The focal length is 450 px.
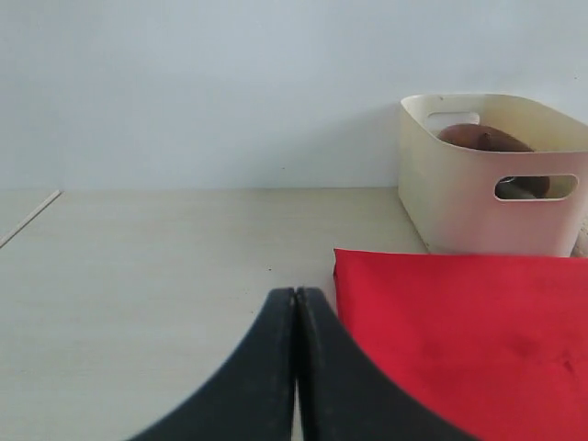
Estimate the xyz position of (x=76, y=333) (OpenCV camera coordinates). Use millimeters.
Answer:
(-198, 122, 420)

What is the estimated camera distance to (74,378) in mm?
375

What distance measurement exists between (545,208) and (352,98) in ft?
0.950

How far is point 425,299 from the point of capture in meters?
0.437

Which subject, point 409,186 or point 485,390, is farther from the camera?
point 409,186

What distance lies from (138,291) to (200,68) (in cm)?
31.7

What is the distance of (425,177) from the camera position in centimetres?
53.9

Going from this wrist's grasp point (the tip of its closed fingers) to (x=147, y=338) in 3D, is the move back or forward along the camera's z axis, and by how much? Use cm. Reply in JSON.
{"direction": "forward", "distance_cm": 29.2}

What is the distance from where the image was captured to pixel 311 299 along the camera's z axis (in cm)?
10.8

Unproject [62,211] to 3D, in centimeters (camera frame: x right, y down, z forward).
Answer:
(-32.1, 1.6, 63.6)

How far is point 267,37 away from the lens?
0.606 metres

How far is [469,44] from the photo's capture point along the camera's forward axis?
2.029ft

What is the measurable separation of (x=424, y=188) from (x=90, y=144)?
0.477 m

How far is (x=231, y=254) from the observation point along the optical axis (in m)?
0.534

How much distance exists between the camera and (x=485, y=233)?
1.602 feet

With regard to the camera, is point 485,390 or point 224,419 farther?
point 485,390

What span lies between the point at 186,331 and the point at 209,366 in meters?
0.050

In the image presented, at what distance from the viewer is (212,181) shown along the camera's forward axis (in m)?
0.694

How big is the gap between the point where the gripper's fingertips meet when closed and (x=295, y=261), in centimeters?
40.0

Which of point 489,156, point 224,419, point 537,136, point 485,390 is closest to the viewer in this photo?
point 224,419

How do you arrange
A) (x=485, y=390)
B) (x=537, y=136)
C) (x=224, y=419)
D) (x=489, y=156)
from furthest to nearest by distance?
(x=537, y=136) → (x=489, y=156) → (x=485, y=390) → (x=224, y=419)

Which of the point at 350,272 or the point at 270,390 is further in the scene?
the point at 350,272

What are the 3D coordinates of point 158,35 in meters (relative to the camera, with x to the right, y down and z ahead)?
(-0.178, -0.219, 0.605)

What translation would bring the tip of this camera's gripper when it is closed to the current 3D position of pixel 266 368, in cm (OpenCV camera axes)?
(-0.6, -0.3, -4.2)

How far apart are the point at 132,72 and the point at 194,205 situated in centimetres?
20.1

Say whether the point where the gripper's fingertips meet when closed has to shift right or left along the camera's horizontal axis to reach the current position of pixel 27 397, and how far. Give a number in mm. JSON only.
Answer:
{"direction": "left", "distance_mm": 210}

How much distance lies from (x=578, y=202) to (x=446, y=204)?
12.9cm
